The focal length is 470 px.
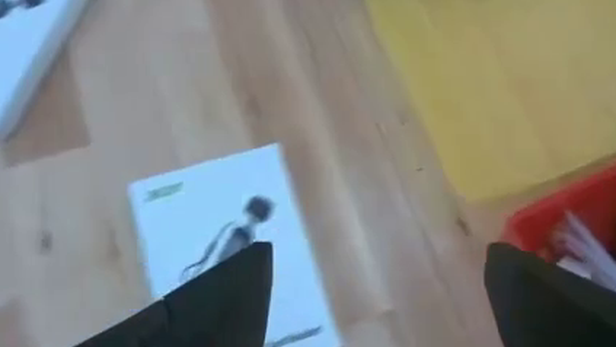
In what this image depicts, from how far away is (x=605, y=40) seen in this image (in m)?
0.327

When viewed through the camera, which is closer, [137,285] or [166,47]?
[137,285]

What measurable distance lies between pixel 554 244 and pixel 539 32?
0.165 meters

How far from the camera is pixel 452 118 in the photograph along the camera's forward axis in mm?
300

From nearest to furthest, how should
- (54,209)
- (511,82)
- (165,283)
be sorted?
(165,283)
(54,209)
(511,82)

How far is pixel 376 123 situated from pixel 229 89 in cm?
9.4

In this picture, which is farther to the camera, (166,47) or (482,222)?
(166,47)

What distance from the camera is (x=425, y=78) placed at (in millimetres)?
309

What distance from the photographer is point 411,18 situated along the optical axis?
314mm

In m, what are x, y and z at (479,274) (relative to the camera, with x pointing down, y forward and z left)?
(0.059, 0.270, -0.101)

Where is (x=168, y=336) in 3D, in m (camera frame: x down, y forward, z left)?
(0.022, 0.064, 0.018)

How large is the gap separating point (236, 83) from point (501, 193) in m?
0.179

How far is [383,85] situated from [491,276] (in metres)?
0.218

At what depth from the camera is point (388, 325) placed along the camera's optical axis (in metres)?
0.258

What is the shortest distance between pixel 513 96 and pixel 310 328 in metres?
0.201

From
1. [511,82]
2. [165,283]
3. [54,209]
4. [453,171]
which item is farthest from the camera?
[511,82]

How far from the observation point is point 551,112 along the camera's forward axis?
30.6cm

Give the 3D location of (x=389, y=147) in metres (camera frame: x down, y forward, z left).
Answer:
(-0.016, 0.292, -0.051)

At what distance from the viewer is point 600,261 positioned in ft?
0.771

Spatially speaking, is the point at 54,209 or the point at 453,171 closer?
the point at 54,209

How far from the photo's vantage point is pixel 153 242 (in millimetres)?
248

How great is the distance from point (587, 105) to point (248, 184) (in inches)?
9.23

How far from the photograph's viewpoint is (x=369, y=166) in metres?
0.287
